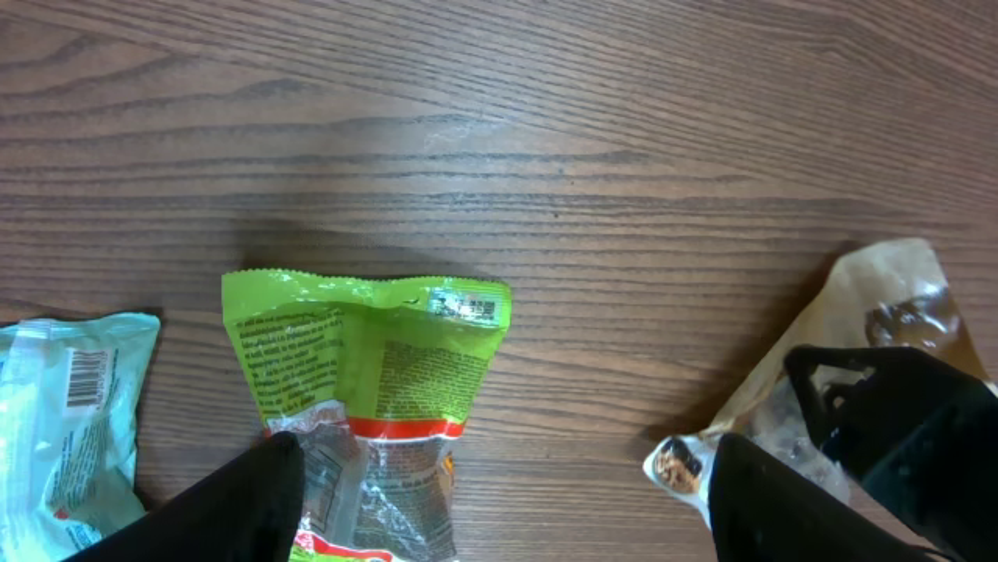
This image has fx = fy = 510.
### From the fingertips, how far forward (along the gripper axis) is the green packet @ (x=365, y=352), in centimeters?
13.3 centimeters

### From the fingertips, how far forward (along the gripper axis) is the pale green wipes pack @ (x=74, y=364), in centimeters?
11.1 centimeters

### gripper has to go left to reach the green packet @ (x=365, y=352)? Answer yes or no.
yes

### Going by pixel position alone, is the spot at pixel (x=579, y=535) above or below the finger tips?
below

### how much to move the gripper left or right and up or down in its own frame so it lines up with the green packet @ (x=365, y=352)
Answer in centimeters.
left: 6.4 centimeters, down: 6.5 centimeters

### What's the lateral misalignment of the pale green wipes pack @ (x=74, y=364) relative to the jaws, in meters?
left: 0.188 meters

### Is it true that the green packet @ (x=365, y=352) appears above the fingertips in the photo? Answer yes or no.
yes

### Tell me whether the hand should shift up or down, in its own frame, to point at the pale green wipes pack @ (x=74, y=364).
down

